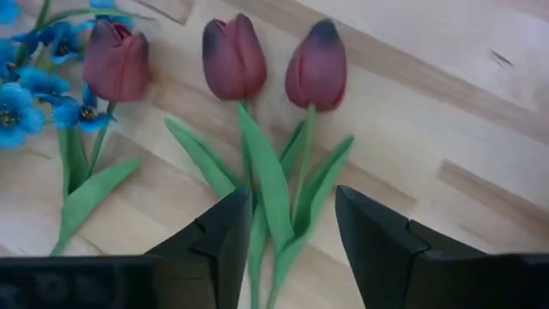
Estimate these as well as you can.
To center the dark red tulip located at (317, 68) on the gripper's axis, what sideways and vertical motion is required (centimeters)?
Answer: 1.2 cm right; 4.6 cm up
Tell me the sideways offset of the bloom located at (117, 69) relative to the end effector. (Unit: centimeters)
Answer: 10.2 cm left
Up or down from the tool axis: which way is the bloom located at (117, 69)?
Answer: up
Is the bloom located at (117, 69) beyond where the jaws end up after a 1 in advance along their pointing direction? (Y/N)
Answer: Y
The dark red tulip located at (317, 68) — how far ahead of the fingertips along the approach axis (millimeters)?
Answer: about 55 mm
